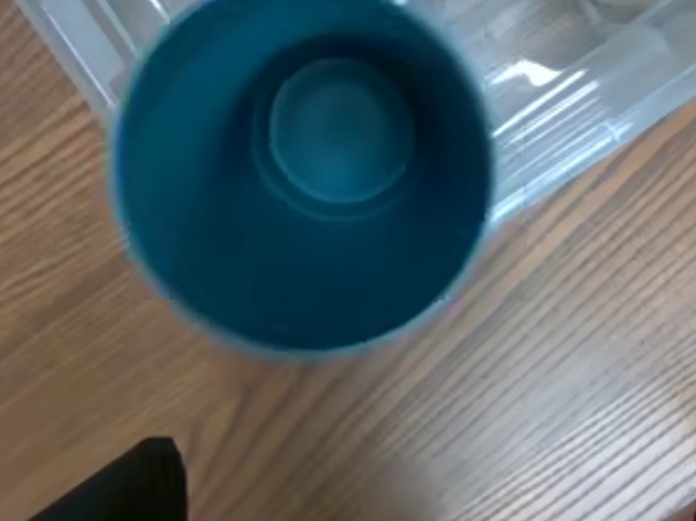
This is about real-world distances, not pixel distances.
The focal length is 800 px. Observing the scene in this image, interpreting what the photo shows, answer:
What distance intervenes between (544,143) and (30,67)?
0.25m

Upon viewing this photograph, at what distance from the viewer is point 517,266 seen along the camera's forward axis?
0.41 m

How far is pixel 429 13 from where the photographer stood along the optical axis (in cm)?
37.9

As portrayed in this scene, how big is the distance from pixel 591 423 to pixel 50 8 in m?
0.32

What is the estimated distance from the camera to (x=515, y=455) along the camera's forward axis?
42.6 cm

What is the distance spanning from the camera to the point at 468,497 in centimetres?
43.1

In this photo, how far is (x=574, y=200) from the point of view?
0.40 metres

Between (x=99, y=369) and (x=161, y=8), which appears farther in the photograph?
(x=99, y=369)

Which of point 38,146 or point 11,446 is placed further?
point 11,446

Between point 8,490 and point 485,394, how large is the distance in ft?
0.81

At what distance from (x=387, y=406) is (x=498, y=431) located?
0.06 metres

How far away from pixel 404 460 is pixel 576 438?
0.09 metres

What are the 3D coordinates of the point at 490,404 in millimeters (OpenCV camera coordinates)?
(76, 75, 420)

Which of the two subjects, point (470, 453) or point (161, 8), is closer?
point (161, 8)

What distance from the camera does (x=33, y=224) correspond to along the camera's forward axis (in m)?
0.41

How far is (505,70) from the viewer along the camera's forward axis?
382 millimetres

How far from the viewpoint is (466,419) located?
1.385 ft

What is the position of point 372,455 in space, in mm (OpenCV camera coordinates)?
(14, 101, 428)

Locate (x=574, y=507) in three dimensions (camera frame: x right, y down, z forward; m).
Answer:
(0.123, 0.133, 0.431)

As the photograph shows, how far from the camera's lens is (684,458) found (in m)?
0.42

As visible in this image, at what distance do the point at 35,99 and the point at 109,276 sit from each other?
0.301 ft
